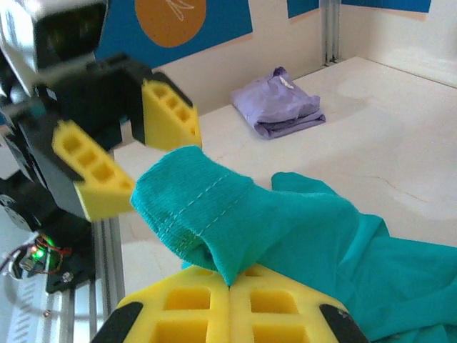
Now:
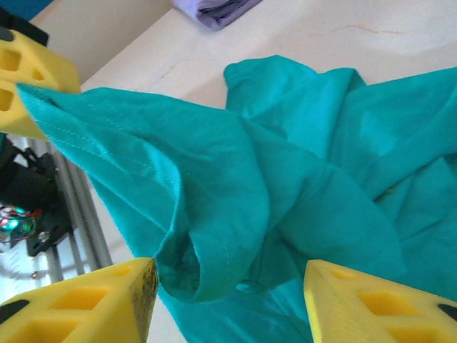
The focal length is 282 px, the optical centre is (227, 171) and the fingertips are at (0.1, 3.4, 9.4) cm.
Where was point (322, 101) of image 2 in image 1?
[353, 237]
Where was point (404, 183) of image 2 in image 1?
[409, 335]
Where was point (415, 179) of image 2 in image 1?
[419, 335]
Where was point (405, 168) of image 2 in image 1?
[411, 323]
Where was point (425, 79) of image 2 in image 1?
[437, 250]
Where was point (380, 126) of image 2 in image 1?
[395, 277]
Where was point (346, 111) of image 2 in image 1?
[369, 253]
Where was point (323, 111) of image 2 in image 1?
[352, 246]
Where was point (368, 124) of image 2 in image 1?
[386, 272]
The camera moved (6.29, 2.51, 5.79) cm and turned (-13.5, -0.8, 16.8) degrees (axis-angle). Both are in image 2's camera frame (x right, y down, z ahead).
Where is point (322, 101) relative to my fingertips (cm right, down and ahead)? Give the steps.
Match in image 1: (353, 237)
Lens distortion: small
Corrected for the turn = (353, 237) rotated by (13.5, 0.8, -16.8) degrees = (360, 131)
Parallax in x = 360 − 322 = 38 px
Pixels from centre = 360 − 227 = 133 px
Depth = (focal length × move right − pixels from centre × move ahead) ÷ parallax = (282 × 6.29 − 133 × 5.79) ÷ 38 = (1773.78 − 770.07) ÷ 38 = 1003.71 ÷ 38 = 26.4 cm
Right of the camera ≈ 9.0 cm
Down from the camera ≈ -6.6 cm
From the fingertips = (right, down, depth) − fingertips = (9.0, -6.6, 26.4) − (0.1, 3.4, 9.4) = (8.9, -10.0, 17.0) cm
Between the fingers? no
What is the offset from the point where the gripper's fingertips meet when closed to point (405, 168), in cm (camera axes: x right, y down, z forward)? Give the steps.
Match in image 1: (411, 323)
Lens distortion: too large to triangulate
Estimated depth ≈ 20.9 cm
Right of the camera ≈ 13.4 cm
Down from the camera ≈ -0.2 cm
From the fingertips = (right, down, depth) − fingertips = (13.4, -0.2, 20.9) − (0.1, 3.4, 9.4) = (13.3, -3.6, 11.5) cm
Between the fingers? no
